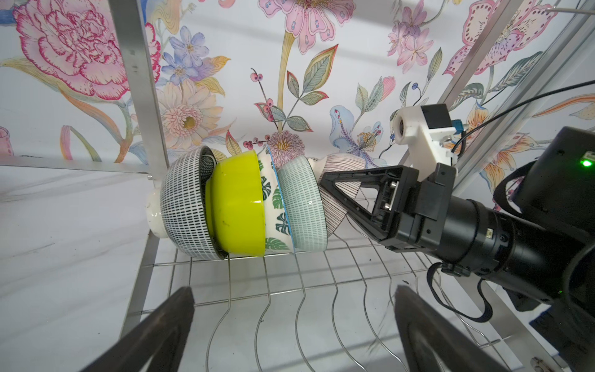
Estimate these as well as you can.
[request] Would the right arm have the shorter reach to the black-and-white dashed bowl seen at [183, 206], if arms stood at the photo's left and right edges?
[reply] no
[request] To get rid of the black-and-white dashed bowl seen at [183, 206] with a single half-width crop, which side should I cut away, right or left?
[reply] left
